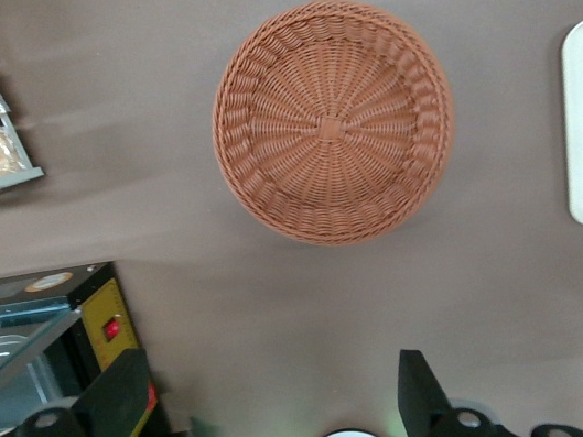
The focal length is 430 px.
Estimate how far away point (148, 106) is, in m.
0.582
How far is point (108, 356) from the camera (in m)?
0.598
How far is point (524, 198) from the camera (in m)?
0.586
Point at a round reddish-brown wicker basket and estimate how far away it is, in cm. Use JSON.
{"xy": [333, 104], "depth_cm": 55.3}
